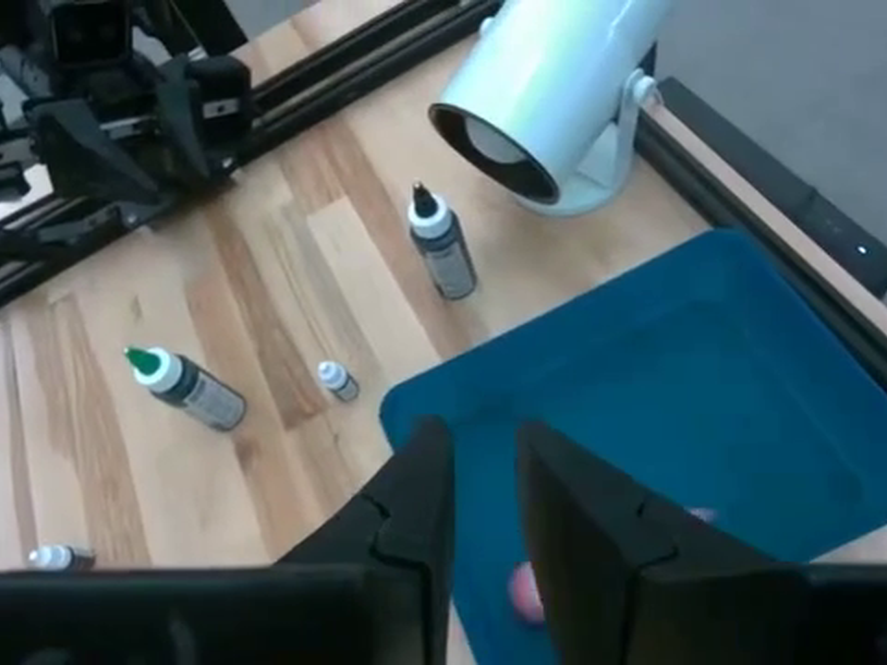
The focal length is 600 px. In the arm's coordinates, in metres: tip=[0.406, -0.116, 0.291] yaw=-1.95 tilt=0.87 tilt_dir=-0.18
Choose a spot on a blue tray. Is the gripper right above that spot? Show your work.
Blue tray: pixel (686, 368)
Where the gripper would land: (556, 590)
Gap right in the picture ≈ 0.101 m
Gap up in the picture ≈ 0.138 m
Picture right, in the arm's axes = (cos(yaw), sin(yaw)) = (cos(-1.95), sin(-1.95)) = (-0.370, -0.929)
Picture up, in the arm's axes = (-sin(yaw), cos(yaw)) = (0.929, -0.370)
Move = gap right · picture right + gap up · picture up = 0.101 · (-0.370, -0.929) + 0.138 · (0.929, -0.370) = (0.091, -0.145) m
Target = tip + move = (0.406, -0.116) + (0.091, -0.145) = (0.497, -0.261) m
Length of the move = √(0.091² + (-0.145)²) = 0.171 m
Lined up (within 0.02 m)? 0.171 ≥ 0.02, so no
